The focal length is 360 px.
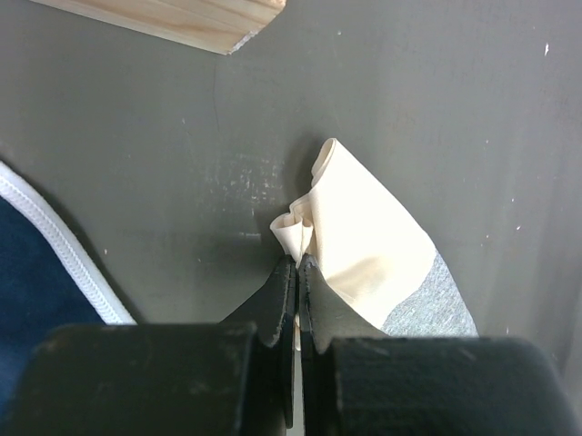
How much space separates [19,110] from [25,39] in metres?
0.020

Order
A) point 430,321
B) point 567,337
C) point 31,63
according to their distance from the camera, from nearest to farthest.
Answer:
point 31,63, point 430,321, point 567,337

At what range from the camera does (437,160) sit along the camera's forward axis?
0.599 feet

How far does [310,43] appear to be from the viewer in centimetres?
14.0

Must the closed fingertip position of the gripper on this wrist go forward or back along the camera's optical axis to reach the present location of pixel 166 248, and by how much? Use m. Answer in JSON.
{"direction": "back", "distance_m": 0.021}

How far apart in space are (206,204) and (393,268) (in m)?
0.087

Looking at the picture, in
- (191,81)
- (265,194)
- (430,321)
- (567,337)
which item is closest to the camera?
(191,81)

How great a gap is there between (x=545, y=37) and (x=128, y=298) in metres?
0.257

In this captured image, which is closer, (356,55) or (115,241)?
(115,241)

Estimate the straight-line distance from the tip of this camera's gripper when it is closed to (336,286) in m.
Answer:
0.019

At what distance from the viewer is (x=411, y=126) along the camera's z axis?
0.171 meters

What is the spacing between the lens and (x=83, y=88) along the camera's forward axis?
10.8 centimetres

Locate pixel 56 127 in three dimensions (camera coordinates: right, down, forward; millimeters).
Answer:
(-73, -28, 107)

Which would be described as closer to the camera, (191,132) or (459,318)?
(191,132)

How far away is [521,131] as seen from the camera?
0.687 feet

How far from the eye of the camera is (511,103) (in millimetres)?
201

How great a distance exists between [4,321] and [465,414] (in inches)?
4.88

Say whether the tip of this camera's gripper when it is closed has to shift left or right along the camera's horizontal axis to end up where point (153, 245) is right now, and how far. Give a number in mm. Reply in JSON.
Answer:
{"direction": "left", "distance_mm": 52}

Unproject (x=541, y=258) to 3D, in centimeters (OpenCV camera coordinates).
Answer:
(17.1, 2.8, 24.4)

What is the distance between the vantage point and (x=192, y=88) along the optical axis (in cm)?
12.3

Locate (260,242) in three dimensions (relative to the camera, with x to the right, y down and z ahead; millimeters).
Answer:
(-14, 10, 145)

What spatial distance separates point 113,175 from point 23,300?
4.5cm

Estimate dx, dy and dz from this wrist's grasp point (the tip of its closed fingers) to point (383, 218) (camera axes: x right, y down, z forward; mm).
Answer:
(38, -19, 8)

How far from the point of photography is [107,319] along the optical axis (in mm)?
119

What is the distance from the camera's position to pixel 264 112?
0.447 ft

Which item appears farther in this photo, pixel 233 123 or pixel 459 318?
pixel 459 318
